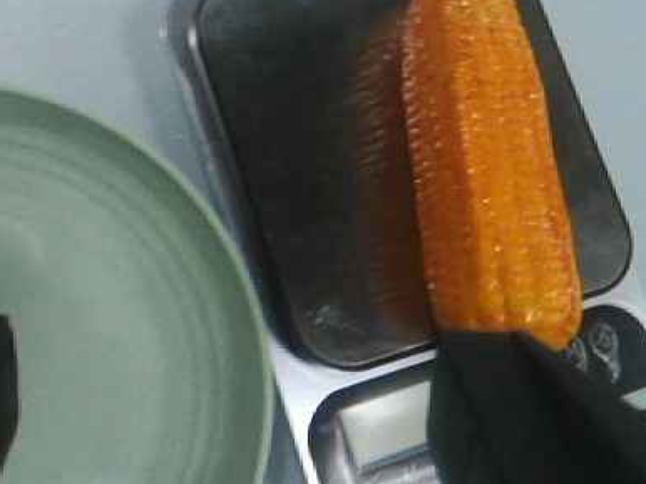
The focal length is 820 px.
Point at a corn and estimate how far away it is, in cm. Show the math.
Location: (494, 220)
Edges: (413, 165), (551, 142)
Apparent span = √((551 - 413)² + (165 - 142)²) = 140 px
Real span ≈ 4.3 cm
Depth = focal length · real span / apparent span = 820 · 4.3 / 140 = 25.2 cm
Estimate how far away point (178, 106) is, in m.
0.308
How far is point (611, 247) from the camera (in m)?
0.298
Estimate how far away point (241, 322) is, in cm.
26.8
